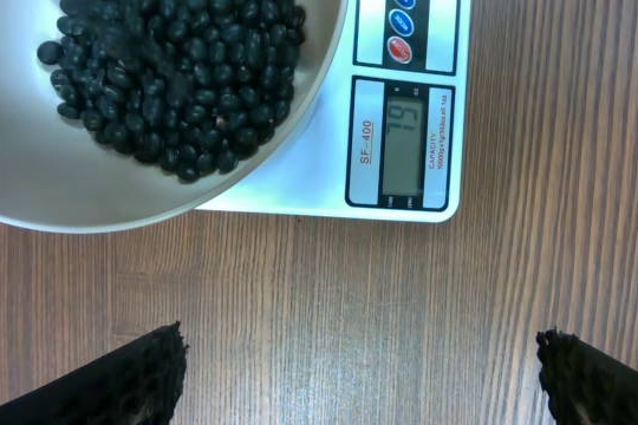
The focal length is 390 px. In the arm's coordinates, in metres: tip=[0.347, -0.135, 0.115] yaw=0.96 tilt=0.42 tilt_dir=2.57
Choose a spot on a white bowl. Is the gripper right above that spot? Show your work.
White bowl: at (72, 188)
Going straight down, the gripper lands at: (374, 264)
Gap right in the picture ≈ -0.118 m
Gap up in the picture ≈ 0.041 m
Picture right, in the arm's axes = (cos(yaw), sin(yaw)) = (cos(0.96), sin(0.96)) = (0.574, 0.819)
Picture up, in the arm's axes = (-sin(yaw), cos(yaw)) = (-0.819, 0.574)
Move = gap right × picture right + gap up × picture up = -0.118 × (0.574, 0.819) + 0.041 × (-0.819, 0.574) = (-0.101, -0.073) m
New position = tip + move = (0.347, -0.135) + (-0.101, -0.073) = (0.246, -0.208) m
Distance to move = √((-0.101)² + (-0.073)²) = 0.125 m
Lined up (within 0.02 m)? 0.125 ≥ 0.02, so no
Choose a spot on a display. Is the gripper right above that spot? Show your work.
Display: at (401, 184)
Going straight down, the gripper lands at: (374, 264)
Gap right in the picture ≈ 0.014 m
Gap up in the picture ≈ 0.046 m
Picture right, in the arm's axes = (cos(yaw), sin(yaw)) = (cos(0.96), sin(0.96)) = (0.574, 0.819)
Picture up, in the arm's axes = (-sin(yaw), cos(yaw)) = (-0.819, 0.574)
Move = gap right × picture right + gap up × picture up = 0.014 × (0.574, 0.819) + 0.046 × (-0.819, 0.574) = (-0.030, 0.038) m
New position = tip + move = (0.347, -0.135) + (-0.030, 0.038) = (0.317, -0.097) m
Distance to move = √((-0.030)² + 0.038²) = 0.048 m
Lined up (within 0.02 m)? 0.048 ≥ 0.02, so no
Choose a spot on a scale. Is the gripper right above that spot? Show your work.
Scale: at (369, 167)
Going straight down, the gripper lands at: (374, 264)
Gap right in the picture ≈ -0.003 m
Gap up in the picture ≈ 0.054 m
Picture right, in the arm's axes = (cos(yaw), sin(yaw)) = (cos(0.96), sin(0.96)) = (0.574, 0.819)
Picture up, in the arm's axes = (-sin(yaw), cos(yaw)) = (-0.819, 0.574)
Move = gap right × picture right + gap up × picture up = -0.003 × (0.574, 0.819) + 0.054 × (-0.819, 0.574) = (-0.046, 0.029) m
New position = tip + move = (0.347, -0.135) + (-0.046, 0.029) = (0.301, -0.106) m
Distance to move = √((-0.046)² + 0.029²) = 0.054 m
Lined up (within 0.02 m)? 0.054 ≥ 0.02, so no
